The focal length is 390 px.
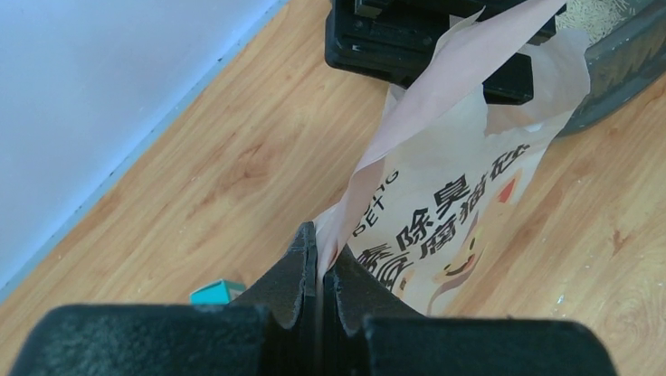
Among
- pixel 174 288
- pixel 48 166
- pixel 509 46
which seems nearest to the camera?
pixel 509 46

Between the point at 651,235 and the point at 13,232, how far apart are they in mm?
712

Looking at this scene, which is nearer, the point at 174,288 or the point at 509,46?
the point at 509,46

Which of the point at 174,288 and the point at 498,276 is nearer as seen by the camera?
the point at 498,276

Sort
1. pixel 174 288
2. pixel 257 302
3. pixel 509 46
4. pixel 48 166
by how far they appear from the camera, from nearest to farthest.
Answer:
pixel 257 302
pixel 509 46
pixel 174 288
pixel 48 166

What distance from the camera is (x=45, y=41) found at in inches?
15.84

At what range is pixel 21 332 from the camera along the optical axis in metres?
0.477

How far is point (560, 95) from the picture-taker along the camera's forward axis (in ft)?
0.621

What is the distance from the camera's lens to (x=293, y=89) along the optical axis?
508 millimetres

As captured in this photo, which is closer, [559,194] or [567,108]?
[567,108]

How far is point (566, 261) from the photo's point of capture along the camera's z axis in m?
0.358

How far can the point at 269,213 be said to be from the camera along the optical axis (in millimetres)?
451

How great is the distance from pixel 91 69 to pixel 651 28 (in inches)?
21.59

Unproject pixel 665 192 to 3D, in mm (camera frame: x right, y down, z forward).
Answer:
(302, 4, 359)

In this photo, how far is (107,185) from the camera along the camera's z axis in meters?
0.532

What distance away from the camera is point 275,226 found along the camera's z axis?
443 mm

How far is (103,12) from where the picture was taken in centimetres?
42.9

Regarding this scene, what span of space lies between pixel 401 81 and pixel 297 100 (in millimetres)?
333

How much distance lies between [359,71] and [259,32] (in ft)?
1.462

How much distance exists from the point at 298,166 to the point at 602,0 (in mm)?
388

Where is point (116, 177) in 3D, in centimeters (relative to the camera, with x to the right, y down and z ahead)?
(-30.1, -1.4, 53.2)

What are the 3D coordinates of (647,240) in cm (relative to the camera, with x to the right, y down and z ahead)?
(27.7, 4.7, 34.8)

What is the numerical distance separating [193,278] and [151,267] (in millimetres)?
61
